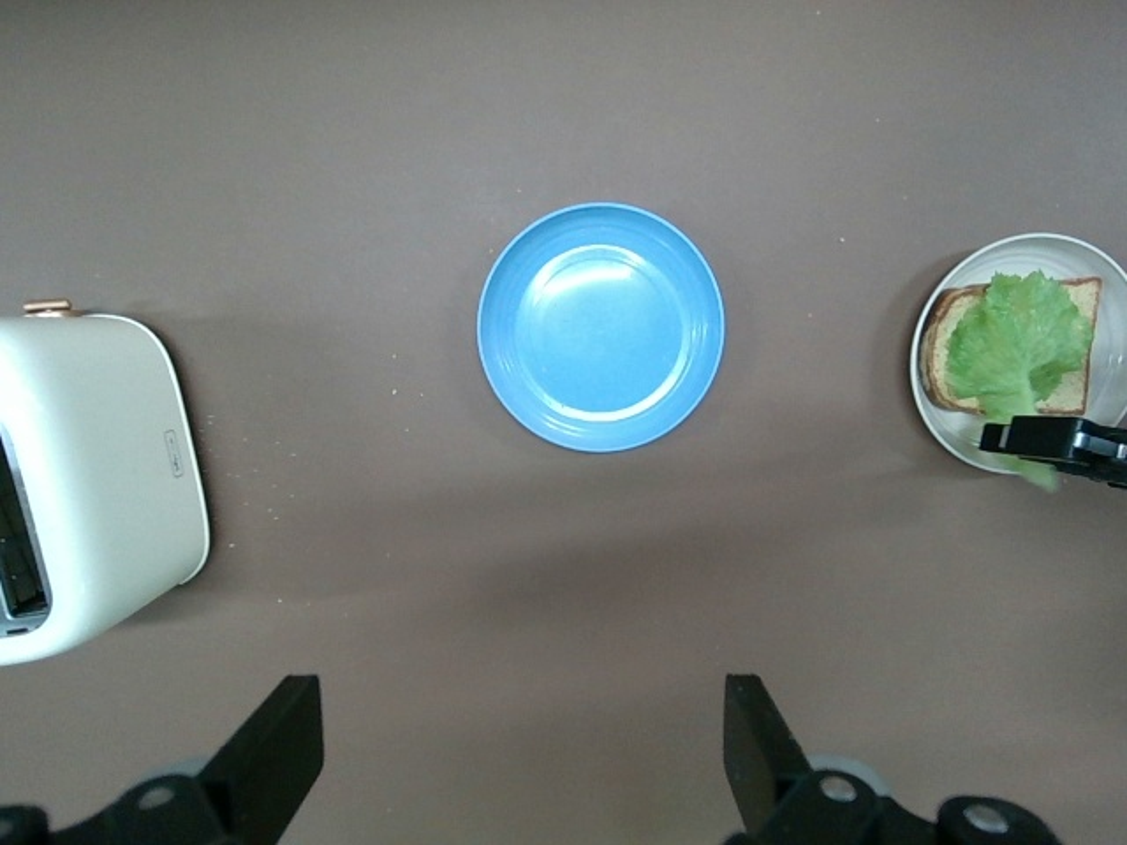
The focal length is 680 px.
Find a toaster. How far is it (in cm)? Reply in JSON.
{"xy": [103, 511], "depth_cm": 44.9}
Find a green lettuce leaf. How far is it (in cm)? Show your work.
Location: (1023, 335)
Endpoints: (977, 398), (1064, 289)
Size in pixels = sqrt((1064 - 977)^2 + (398 - 289)^2) = 139 px
Physical size ≈ 10.7 cm
Depth = focal length * physical size / size in pixels = 680 * 10.7 / 139 = 52.3 cm
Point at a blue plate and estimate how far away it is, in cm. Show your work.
Location: (601, 315)
Endpoints: (600, 205), (600, 451)
Size in pixels = 451 - 205 = 246 px
Physical size ≈ 19.9 cm
Depth = focal length * physical size / size in pixels = 680 * 19.9 / 246 = 55.0 cm
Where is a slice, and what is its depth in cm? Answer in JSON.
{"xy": [1066, 400], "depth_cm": 56.8}
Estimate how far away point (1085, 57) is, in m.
0.546
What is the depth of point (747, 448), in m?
0.589
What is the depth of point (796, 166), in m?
0.555
